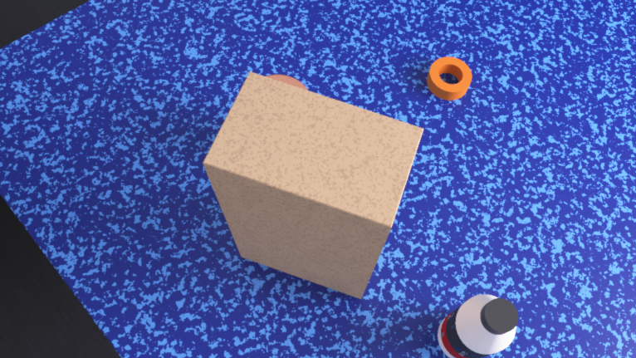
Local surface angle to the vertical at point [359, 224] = 0°
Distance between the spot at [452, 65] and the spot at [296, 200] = 403 mm
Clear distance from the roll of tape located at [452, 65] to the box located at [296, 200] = 205 mm
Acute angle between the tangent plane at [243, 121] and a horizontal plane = 0°
